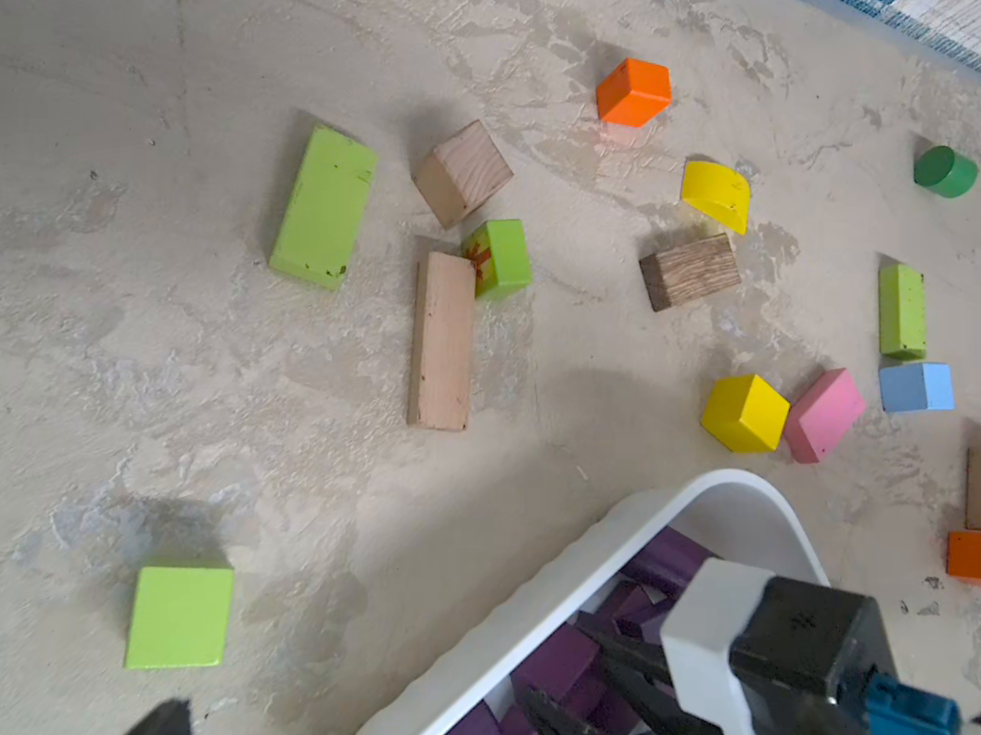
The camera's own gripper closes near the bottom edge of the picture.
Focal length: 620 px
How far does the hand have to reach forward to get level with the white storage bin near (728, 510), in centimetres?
17.7 centimetres forward.

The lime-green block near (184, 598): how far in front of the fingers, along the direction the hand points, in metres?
Roughly 0.090 metres.

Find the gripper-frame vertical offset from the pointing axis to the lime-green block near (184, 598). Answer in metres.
For the arm to point straight at the lime-green block near (184, 598), its up/down shift in the end effector's frame is 0.066 metres down.

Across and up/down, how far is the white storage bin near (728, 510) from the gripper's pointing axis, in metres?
Go 0.111 metres to the right and 0.101 metres down.

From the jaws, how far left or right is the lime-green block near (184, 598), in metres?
0.103 metres to the left, roughly.

